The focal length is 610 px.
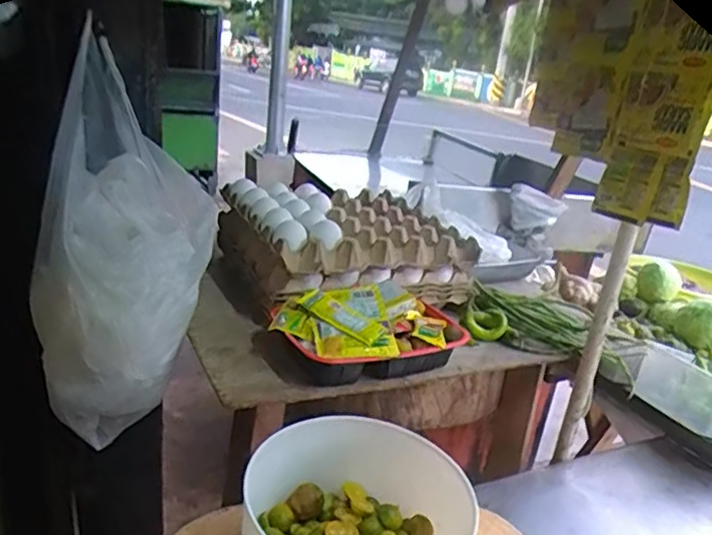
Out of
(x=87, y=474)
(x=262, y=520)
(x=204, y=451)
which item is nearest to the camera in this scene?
(x=262, y=520)

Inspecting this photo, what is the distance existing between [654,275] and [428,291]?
0.621 m

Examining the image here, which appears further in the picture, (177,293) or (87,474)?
(87,474)

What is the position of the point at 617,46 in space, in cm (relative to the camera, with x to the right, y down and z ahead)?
(29.9, -25.2, 70.5)

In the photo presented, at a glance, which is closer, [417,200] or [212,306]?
[212,306]

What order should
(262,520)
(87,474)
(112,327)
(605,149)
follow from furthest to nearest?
(87,474)
(605,149)
(112,327)
(262,520)

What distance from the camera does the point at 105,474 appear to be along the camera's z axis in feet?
3.455

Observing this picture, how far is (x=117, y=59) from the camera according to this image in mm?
759

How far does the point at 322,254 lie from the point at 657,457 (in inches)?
21.59

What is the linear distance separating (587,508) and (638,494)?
9.0cm

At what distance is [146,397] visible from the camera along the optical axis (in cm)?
66.6

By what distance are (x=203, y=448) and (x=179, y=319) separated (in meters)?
1.396

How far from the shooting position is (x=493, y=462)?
0.846m

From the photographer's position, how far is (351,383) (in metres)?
0.660

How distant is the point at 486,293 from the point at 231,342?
0.383 meters

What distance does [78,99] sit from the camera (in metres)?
0.745

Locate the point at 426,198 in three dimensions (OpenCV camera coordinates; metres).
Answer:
(0.135, -0.132, 1.181)

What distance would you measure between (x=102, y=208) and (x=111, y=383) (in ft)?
0.630

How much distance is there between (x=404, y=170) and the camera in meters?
2.316

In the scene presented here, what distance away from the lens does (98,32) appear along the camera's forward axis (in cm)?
74.5

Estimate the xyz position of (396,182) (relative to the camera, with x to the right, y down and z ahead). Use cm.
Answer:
(15.1, -31.9, 231.5)

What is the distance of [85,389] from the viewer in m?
0.636
